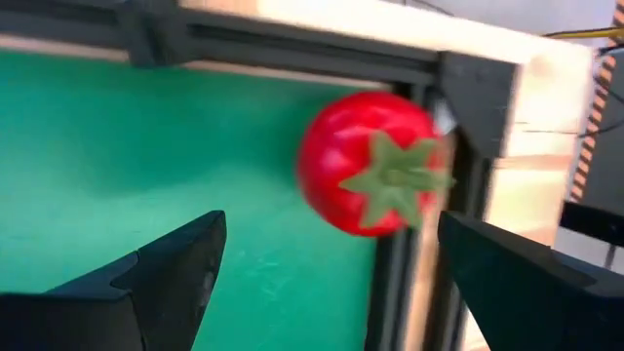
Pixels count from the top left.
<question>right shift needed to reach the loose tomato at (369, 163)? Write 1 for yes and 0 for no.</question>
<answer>1</answer>
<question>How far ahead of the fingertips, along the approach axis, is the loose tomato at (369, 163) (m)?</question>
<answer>0.042</answer>
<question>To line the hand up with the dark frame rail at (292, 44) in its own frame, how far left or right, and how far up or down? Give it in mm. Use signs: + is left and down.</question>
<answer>[21, -62]</answer>
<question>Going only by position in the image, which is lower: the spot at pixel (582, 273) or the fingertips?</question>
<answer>the spot at pixel (582, 273)</answer>
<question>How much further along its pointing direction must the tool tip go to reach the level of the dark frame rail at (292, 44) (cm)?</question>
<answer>9.4</answer>
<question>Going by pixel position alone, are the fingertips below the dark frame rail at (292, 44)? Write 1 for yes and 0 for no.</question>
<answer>1</answer>
